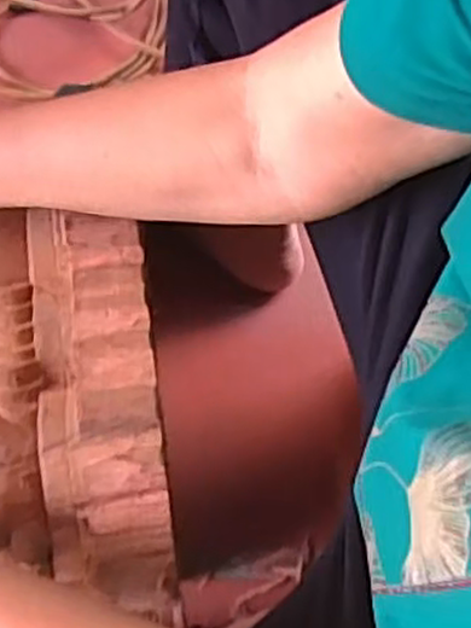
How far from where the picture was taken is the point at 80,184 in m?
0.42

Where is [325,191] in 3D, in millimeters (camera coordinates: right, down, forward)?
(39, -55, 392)

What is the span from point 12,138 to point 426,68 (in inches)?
8.07

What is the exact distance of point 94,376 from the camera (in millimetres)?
471

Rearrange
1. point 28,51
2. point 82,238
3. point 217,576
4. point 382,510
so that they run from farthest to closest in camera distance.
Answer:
point 28,51, point 217,576, point 82,238, point 382,510

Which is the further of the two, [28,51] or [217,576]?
[28,51]

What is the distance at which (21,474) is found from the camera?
1.546 feet

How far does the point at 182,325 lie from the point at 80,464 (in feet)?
0.79

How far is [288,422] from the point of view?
0.69m

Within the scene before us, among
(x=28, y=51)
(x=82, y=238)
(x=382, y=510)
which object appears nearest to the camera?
(x=382, y=510)

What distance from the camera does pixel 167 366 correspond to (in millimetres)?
683

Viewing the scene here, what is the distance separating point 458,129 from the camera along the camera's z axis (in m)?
0.34

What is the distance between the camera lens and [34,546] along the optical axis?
48.6cm

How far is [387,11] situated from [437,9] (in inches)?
0.93

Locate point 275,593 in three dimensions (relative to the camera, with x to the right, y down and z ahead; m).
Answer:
(0.025, 0.195, 0.662)

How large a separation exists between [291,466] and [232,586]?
95 mm

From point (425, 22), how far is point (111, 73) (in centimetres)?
47.9

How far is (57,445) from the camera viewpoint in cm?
46.4

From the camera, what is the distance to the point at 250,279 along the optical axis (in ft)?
2.28

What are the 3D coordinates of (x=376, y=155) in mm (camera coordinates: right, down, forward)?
(57, -67, 366)

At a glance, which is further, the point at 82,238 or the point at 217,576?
the point at 217,576

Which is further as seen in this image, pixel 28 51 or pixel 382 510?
pixel 28 51

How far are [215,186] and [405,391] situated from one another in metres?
0.12
